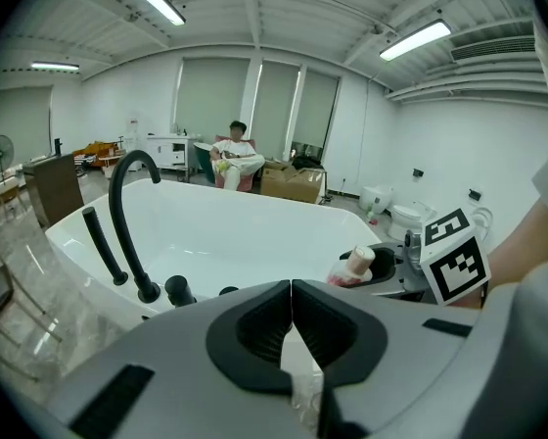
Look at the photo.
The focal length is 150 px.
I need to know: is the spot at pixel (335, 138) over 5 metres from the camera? No
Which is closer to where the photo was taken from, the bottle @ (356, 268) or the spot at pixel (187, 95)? bottle @ (356, 268)
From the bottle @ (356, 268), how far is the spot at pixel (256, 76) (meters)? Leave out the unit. 3.48
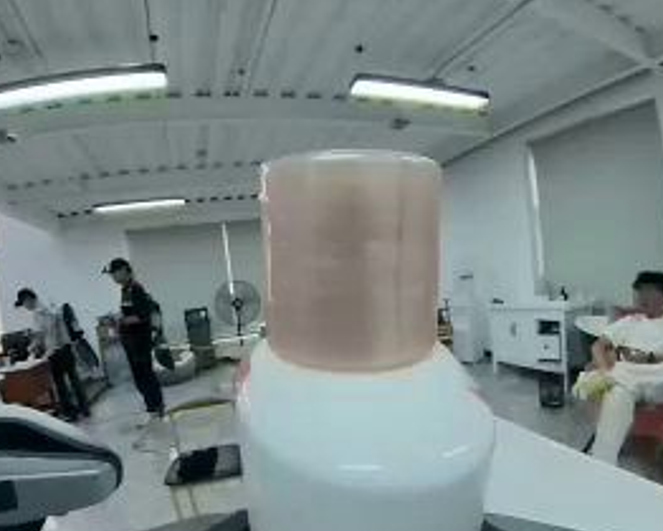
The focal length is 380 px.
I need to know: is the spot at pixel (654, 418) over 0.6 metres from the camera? Yes
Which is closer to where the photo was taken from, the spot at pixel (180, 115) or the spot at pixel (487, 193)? spot at pixel (180, 115)
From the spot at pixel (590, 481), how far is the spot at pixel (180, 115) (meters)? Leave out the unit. 3.44
